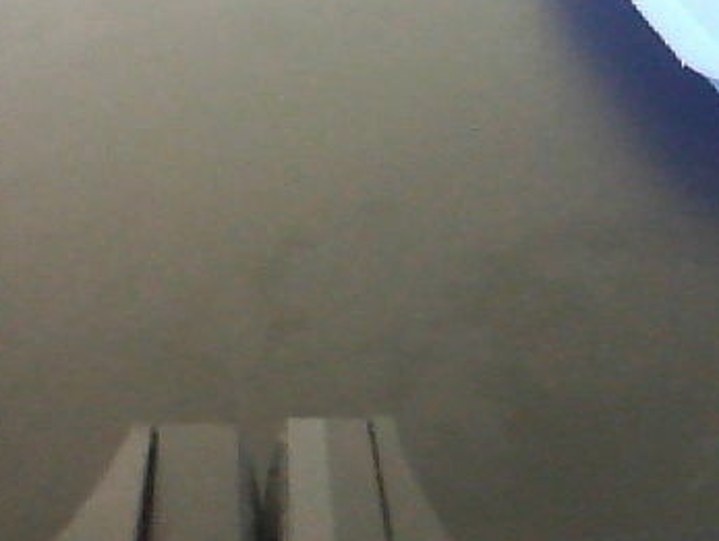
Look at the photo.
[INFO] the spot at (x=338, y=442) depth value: 0.105 meters
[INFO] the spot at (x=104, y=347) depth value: 0.320 meters
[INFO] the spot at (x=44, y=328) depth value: 0.331 meters
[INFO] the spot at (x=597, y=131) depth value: 0.375 meters
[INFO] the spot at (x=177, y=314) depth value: 0.328 meters
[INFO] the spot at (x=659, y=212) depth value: 0.338 meters
